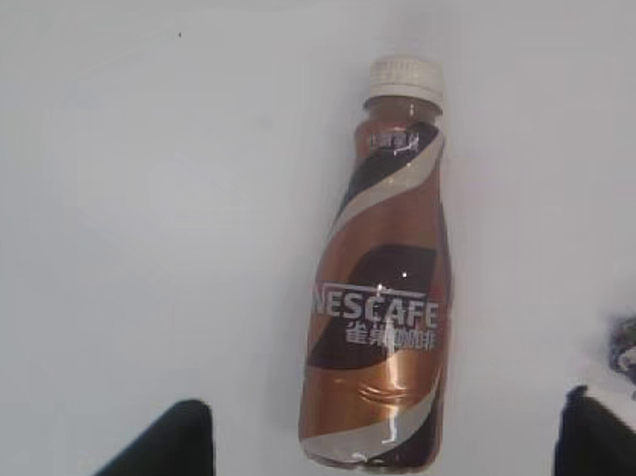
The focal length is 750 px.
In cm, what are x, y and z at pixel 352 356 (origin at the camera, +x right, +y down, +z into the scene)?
(1.3, 4.5, 28.0)

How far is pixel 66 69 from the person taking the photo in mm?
341

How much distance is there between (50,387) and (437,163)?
19.1 cm

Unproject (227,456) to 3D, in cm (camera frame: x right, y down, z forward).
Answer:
(-3.9, 9.6, 33.1)

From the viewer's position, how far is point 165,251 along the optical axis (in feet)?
1.10

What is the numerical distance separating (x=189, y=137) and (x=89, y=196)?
0.05 m

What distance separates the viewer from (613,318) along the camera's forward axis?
33.7 cm

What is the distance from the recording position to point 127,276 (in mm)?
336

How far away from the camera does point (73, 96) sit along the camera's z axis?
13.38 inches

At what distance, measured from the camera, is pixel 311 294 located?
0.34 metres

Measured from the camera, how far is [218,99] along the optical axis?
340mm

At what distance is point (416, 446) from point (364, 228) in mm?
85

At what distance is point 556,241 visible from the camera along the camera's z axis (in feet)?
1.11

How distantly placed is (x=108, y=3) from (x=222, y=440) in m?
0.20

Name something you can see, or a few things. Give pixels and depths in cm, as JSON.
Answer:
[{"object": "coffee", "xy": [382, 295], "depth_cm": 28.0}]
